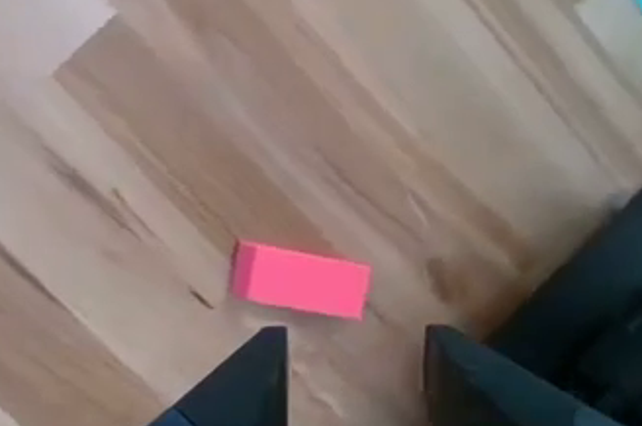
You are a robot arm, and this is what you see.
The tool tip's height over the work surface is 13.6 cm.
